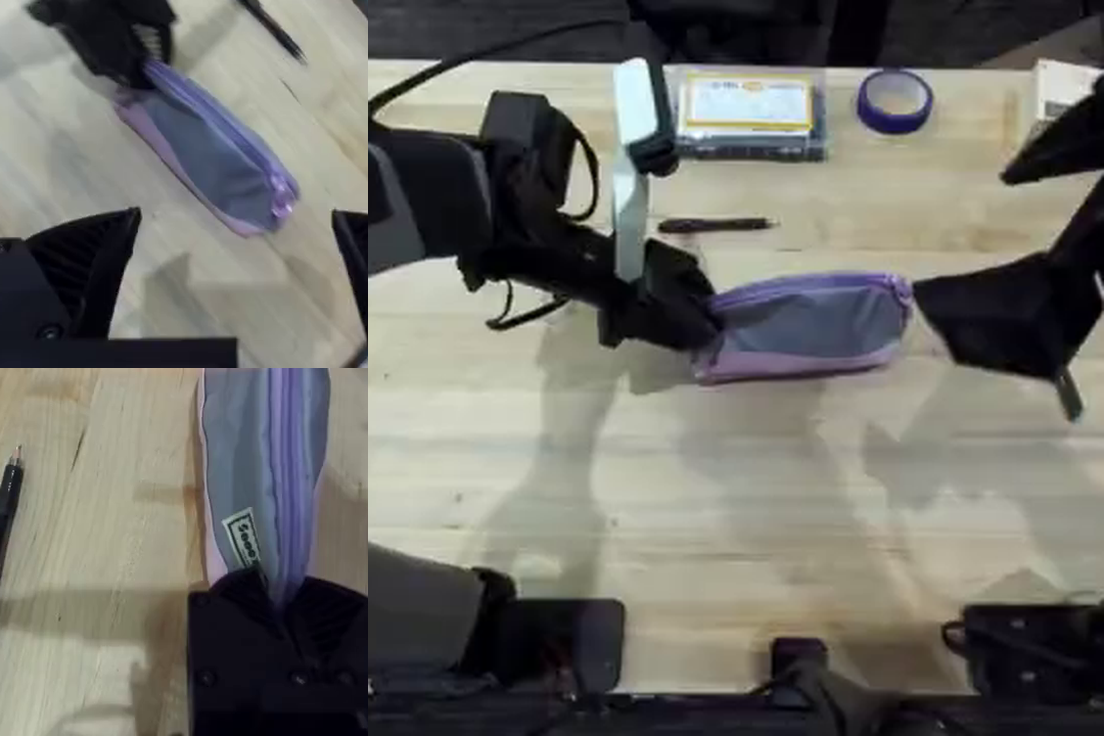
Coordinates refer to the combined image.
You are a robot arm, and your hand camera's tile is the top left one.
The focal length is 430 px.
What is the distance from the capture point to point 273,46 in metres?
0.495

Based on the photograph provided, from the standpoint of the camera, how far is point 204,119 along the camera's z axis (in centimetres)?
38.4

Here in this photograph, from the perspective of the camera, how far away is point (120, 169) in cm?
47.3

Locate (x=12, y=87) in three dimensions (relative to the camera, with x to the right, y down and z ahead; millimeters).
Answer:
(-185, -106, 489)

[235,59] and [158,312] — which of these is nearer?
[158,312]

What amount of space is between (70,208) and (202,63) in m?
0.218

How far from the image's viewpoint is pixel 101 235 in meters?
0.164

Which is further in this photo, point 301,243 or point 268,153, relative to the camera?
point 301,243

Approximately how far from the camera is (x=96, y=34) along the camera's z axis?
1.184ft

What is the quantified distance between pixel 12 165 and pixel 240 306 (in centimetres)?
28.3

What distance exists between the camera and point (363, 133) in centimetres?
47.6

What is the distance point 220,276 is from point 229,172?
123mm

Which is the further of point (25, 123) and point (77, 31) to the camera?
point (25, 123)

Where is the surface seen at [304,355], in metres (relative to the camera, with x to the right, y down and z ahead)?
(0.126, 0.180, 0.437)

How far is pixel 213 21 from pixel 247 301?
0.322 m

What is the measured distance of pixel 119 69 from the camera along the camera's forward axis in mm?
382

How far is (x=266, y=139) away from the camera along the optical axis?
1.560ft

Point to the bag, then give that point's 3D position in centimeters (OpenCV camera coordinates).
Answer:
(202,151), at (1.8, -3.1, 40.3)
